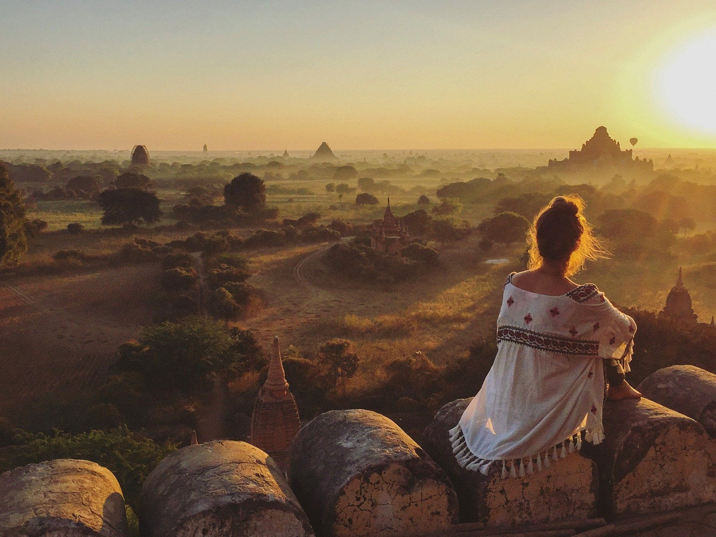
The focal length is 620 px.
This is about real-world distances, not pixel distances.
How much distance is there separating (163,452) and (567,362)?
26.9 ft

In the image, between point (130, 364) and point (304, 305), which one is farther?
point (304, 305)

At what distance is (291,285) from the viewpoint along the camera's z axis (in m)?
24.9

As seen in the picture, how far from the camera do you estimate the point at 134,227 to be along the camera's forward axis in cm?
3592

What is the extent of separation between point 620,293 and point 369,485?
22.9m

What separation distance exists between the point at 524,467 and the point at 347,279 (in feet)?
75.9

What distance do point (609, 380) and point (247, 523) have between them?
211 centimetres

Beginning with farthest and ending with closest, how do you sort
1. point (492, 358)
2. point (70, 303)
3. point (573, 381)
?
point (70, 303), point (492, 358), point (573, 381)

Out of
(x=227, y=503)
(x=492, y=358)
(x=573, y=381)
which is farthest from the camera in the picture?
(x=492, y=358)

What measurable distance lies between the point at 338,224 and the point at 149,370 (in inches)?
897

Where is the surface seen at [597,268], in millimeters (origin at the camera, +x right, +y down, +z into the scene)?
(10962, 1, 27933)

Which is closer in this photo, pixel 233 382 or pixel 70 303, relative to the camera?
pixel 233 382

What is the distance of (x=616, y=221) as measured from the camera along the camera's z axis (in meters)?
34.4

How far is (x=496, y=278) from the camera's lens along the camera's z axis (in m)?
26.6

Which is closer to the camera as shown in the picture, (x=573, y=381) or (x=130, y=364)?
(x=573, y=381)

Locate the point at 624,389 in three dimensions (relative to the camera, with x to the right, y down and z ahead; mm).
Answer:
(1505, 682, 3437)

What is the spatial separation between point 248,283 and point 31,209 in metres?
25.6

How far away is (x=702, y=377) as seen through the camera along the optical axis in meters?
3.89

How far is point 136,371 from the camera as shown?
49.3ft

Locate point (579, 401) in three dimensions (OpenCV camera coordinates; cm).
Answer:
(112, 67, 307)

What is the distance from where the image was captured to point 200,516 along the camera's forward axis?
8.06ft

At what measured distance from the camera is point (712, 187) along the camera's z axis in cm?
4807

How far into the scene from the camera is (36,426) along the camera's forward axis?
12.3m
